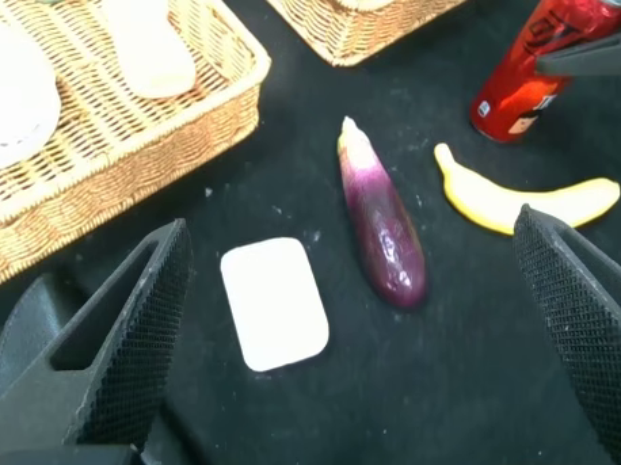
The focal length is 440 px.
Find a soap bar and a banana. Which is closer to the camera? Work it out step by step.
Soap bar: at (275, 304), depth ~ 29.5 cm
Banana: at (490, 204), depth ~ 36.6 cm
Compare the depths: 29.5 < 36.6
Answer: soap bar
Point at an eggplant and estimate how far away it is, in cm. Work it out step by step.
Location: (389, 248)
Endpoints: (352, 219), (403, 205)
Apparent size = sqrt((403 - 352)**2 + (219 - 205)**2) = 53 px
Physical size ~ 4.0 cm
Distance from the camera = focal length * physical size / apparent size = 440 * 4.0 / 53 = 33.2 cm
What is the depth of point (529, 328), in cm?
35.3
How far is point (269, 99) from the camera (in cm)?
38.7
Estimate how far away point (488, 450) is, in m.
0.307
